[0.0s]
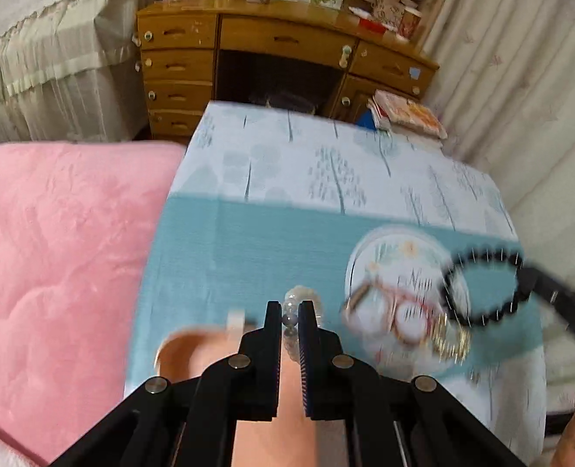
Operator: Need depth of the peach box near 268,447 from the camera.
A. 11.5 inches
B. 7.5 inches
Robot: B
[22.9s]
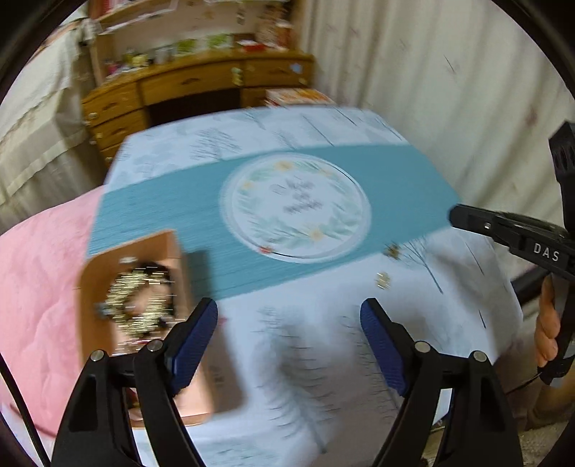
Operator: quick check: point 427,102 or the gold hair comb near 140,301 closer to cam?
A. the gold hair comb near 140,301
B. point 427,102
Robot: A
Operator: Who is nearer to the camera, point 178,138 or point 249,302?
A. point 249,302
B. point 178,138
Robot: A
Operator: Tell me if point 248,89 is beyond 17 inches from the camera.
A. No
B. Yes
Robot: B
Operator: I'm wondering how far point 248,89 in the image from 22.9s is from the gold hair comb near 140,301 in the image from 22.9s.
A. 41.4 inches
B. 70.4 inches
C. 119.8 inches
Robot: A
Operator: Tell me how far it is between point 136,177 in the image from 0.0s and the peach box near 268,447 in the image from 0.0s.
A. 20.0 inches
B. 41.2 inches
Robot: A
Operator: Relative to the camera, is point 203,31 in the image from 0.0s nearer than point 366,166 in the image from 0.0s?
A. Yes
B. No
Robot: B
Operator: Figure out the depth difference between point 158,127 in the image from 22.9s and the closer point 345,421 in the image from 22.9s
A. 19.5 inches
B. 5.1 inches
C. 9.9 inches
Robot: C
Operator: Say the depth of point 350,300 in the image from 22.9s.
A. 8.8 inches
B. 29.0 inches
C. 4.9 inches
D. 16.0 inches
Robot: A
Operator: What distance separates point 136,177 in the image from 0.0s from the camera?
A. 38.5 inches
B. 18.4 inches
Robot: B
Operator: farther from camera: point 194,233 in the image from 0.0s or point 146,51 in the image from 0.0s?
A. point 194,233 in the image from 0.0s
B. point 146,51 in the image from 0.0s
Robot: B
